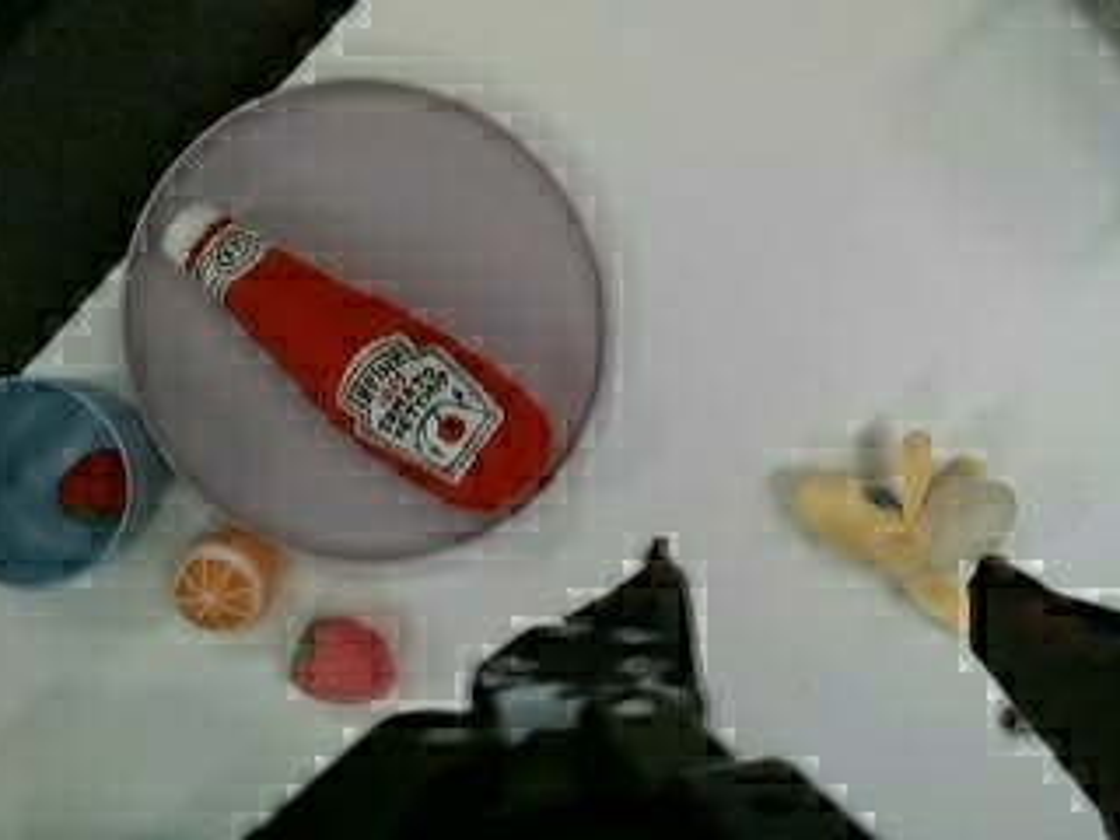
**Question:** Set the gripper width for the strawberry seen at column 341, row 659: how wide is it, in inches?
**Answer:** Approx. 2.0 in.

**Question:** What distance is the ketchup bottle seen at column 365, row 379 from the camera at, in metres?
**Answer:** Approx. 0.528 m.

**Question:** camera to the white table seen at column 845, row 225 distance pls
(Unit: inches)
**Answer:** Approx. 23.6 in.

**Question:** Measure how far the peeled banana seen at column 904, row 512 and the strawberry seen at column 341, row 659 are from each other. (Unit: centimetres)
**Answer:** Approx. 30.6 cm.

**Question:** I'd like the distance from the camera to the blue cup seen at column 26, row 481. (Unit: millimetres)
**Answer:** Approx. 577 mm.

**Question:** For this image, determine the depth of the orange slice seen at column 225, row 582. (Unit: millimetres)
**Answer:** Approx. 553 mm.

